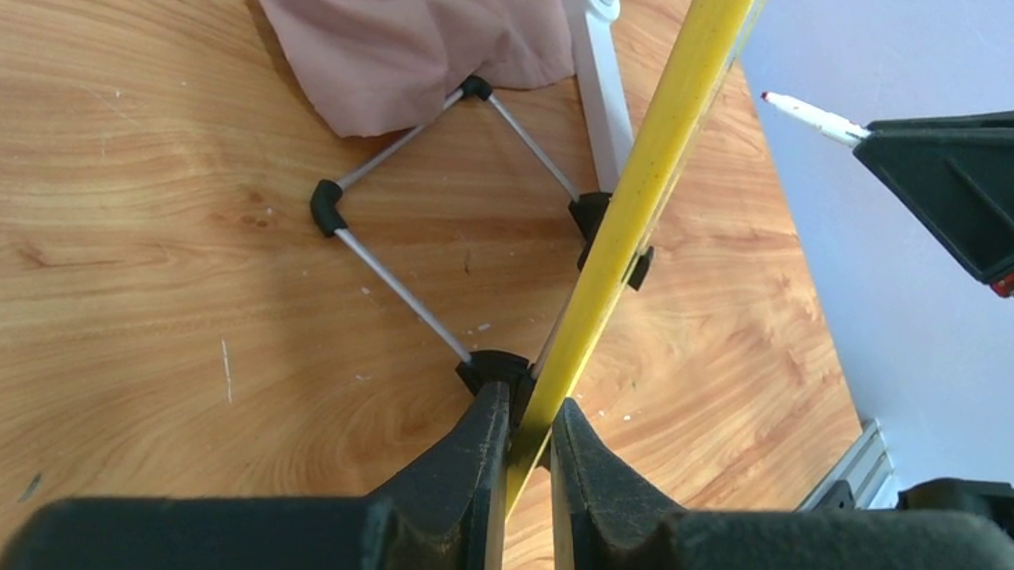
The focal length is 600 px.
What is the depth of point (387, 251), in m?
0.282
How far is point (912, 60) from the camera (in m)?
0.708
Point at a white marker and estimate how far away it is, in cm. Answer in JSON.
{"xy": [842, 129], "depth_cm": 27.0}
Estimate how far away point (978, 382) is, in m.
0.706
